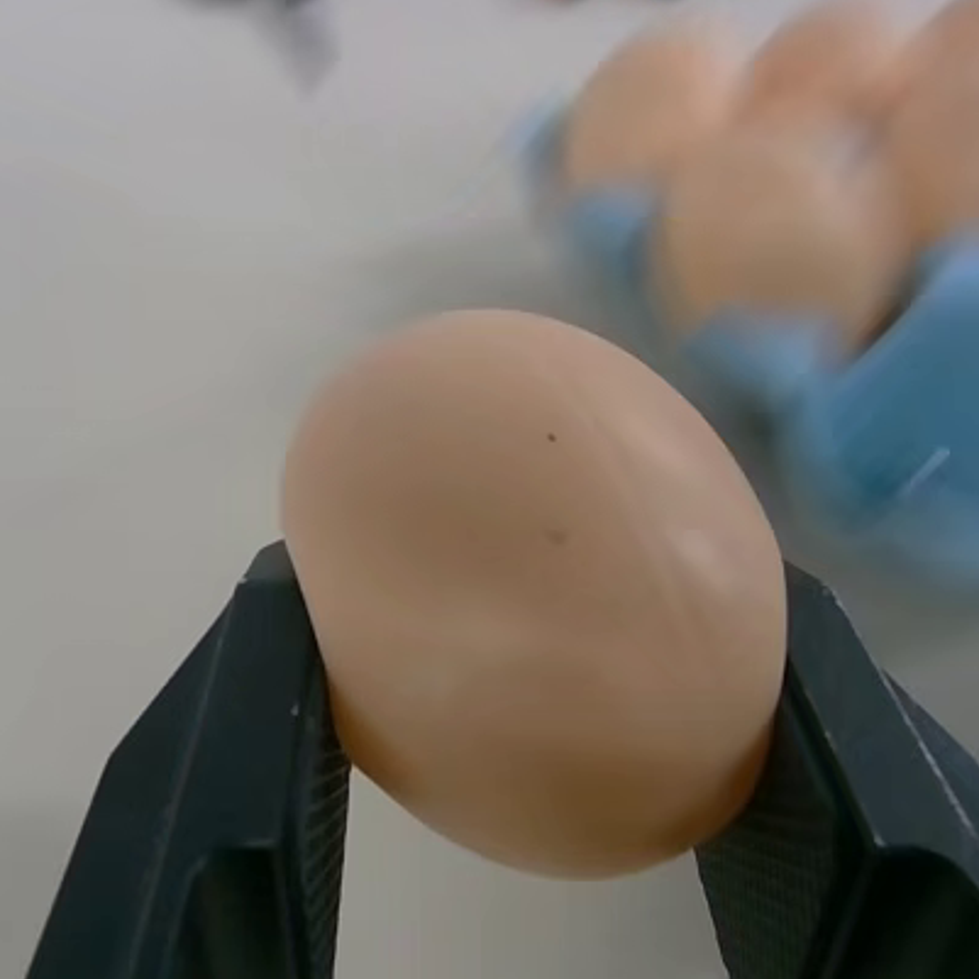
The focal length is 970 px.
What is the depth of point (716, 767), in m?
0.066
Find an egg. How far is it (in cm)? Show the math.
Position in the image: (531, 540)
Opposite edges: (469, 314), (620, 872)
Apparent span = √((620 − 469)² + (872 − 314)²) = 578 px
True span ≈ 4.3 cm
Depth = focal length × true span ÷ apparent span = 970 × 4.3 ÷ 578 = 7.2 cm
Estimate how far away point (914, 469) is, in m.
0.159
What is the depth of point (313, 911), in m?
0.065
